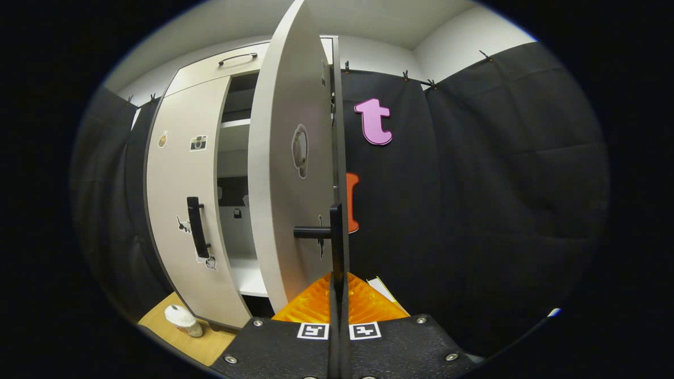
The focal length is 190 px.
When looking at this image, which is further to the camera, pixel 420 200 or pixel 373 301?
pixel 420 200

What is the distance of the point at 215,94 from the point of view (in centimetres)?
19.2

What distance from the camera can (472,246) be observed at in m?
0.540

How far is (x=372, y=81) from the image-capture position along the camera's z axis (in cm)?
62.7

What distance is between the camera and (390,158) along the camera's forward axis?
2.091 feet

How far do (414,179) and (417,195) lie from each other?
7.2 centimetres

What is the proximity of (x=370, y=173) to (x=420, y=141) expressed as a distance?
0.919 feet

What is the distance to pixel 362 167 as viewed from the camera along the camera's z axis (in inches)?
24.18

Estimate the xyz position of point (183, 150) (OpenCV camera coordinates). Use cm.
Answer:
(-22.0, -6.3, 18.7)

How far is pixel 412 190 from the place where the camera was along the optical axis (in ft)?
2.177

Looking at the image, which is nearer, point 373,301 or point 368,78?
point 373,301

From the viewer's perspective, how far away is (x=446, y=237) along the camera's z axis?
66.2cm

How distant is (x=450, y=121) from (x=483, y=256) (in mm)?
662

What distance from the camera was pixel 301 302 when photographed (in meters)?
0.086

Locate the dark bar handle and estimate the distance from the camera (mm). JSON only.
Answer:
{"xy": [336, 237], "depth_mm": 113}

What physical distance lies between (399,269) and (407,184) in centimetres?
39.6

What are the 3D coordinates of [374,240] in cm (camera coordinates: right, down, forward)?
(13.6, 21.0, 62.6)
